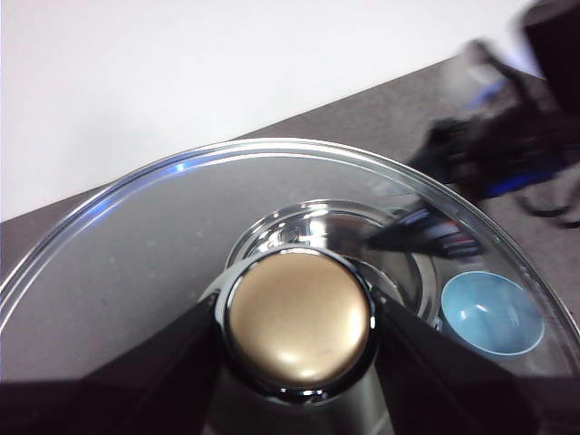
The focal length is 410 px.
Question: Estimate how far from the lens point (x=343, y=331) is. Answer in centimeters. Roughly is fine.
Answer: About 10 centimeters.

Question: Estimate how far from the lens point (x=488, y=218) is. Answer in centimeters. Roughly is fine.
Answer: Roughly 19 centimeters from the viewpoint.

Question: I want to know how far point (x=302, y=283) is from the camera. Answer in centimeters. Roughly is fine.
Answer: The camera is 11 centimeters from point (x=302, y=283).

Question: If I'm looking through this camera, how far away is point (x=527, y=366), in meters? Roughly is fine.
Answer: The depth is 0.43 meters.

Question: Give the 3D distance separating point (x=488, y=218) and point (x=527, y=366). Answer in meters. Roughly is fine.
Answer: About 0.33 meters apart.

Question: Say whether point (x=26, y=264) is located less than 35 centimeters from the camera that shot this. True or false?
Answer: True

